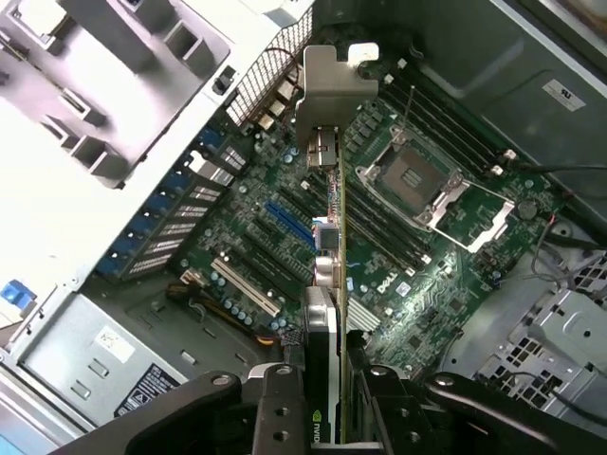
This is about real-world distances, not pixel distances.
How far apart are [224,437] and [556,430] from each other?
0.077 meters

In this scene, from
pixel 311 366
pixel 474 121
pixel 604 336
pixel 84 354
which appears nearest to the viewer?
pixel 311 366

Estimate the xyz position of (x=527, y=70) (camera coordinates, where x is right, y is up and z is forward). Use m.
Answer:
(0.173, 0.124, 0.284)

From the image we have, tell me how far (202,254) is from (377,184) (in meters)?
0.200

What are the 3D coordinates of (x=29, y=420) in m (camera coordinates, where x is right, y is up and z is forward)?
(-0.318, -0.219, 0.430)

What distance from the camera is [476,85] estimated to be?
1.145 feet

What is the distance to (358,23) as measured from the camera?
383mm

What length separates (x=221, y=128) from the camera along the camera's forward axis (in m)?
0.284

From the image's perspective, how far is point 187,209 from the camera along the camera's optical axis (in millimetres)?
327

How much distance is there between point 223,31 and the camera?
41.1 cm

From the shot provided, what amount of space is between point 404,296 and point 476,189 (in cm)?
13.6

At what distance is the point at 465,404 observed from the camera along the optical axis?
9.2cm

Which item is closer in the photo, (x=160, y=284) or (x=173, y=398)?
(x=173, y=398)

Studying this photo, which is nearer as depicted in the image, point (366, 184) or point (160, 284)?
point (160, 284)

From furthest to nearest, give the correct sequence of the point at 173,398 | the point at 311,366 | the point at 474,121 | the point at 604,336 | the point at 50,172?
the point at 50,172
the point at 474,121
the point at 604,336
the point at 311,366
the point at 173,398

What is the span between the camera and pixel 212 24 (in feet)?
1.348

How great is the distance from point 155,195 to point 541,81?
12.09 inches

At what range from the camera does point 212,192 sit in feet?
1.180

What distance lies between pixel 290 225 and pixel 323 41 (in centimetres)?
18.8

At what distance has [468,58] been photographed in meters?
0.323

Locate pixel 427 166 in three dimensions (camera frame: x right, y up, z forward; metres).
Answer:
(0.130, 0.069, 0.388)

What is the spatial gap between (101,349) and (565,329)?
1.209ft
